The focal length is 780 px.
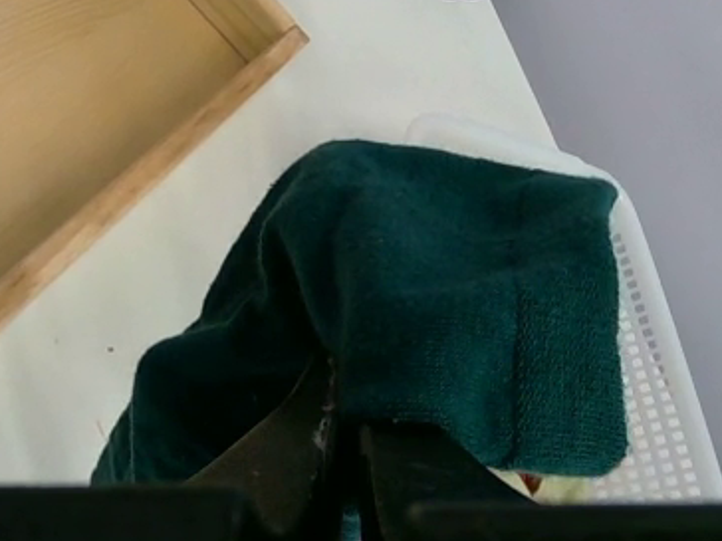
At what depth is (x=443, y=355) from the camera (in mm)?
106

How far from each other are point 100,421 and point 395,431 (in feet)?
1.133

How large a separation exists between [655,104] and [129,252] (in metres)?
0.610

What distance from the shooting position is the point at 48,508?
3.4cm

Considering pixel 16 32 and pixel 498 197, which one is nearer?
pixel 498 197

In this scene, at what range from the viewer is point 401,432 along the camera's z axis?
0.324 feet

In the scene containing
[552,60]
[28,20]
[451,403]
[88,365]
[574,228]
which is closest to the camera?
[451,403]

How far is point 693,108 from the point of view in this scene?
31.63 inches

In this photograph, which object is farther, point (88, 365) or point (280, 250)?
point (88, 365)

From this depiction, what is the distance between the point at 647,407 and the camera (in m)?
0.619

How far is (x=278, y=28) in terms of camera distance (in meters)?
0.541

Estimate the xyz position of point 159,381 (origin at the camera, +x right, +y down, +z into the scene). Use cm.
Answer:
(-3.7, 2.1, 14.5)

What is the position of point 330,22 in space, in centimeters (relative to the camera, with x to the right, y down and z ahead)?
(-2.7, -21.5, 67.1)

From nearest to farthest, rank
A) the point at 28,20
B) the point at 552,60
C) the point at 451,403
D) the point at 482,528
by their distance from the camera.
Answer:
the point at 482,528, the point at 451,403, the point at 28,20, the point at 552,60

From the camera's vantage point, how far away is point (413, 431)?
0.100 m

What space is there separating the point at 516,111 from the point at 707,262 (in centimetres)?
25.5

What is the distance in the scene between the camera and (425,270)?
11.8 cm

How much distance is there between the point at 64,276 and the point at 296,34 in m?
0.238

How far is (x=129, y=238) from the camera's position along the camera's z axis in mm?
463

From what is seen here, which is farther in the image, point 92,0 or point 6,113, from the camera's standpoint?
point 92,0

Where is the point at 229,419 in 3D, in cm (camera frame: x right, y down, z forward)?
(-2.4, 2.7, 14.1)

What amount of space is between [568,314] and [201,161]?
0.437 m

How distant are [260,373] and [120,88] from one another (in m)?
0.400
